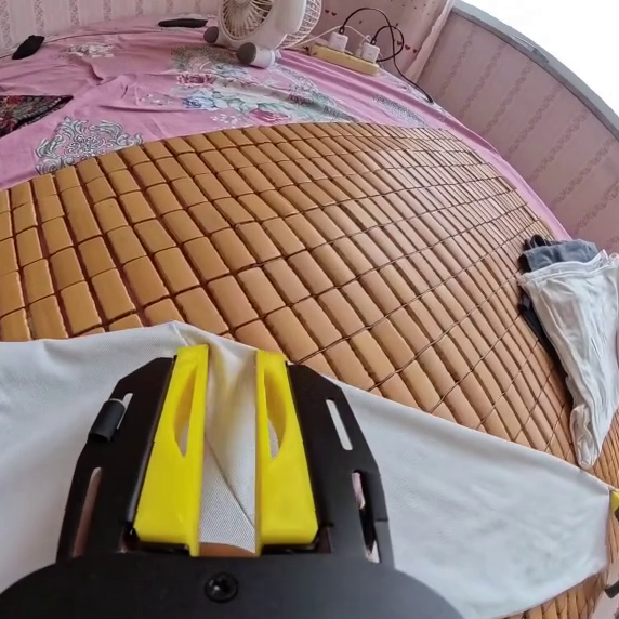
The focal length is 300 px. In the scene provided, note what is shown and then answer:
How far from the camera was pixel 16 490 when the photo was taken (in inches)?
4.06

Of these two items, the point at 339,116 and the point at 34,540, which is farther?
the point at 339,116

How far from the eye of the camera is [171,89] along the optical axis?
418mm

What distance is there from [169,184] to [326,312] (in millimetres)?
206

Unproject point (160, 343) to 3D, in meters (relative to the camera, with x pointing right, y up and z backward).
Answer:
(-0.099, -0.022, -0.187)

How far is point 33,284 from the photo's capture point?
17.6cm

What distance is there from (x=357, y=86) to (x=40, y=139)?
2.350 ft

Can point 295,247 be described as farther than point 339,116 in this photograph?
No

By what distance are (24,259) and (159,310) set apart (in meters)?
0.14

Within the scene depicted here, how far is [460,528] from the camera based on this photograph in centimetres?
19.9

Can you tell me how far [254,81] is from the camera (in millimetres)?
514

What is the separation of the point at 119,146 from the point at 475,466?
506 mm

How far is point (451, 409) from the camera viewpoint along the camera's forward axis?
253mm

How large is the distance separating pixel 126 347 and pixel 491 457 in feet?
1.06

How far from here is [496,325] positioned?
0.34 m

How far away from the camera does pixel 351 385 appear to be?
225 mm

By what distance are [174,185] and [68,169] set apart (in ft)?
0.44

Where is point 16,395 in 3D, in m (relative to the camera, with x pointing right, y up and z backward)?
(-0.190, -0.053, -0.132)

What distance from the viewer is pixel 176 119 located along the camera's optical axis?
1.187 feet

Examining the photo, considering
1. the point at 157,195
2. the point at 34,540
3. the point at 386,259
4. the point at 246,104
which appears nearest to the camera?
the point at 34,540

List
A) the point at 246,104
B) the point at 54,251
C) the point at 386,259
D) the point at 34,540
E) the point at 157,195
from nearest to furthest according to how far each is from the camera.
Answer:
1. the point at 34,540
2. the point at 54,251
3. the point at 157,195
4. the point at 386,259
5. the point at 246,104

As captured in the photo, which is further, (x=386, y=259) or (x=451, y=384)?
(x=386, y=259)

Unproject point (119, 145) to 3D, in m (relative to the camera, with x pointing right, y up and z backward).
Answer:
(-0.217, 0.212, -0.299)
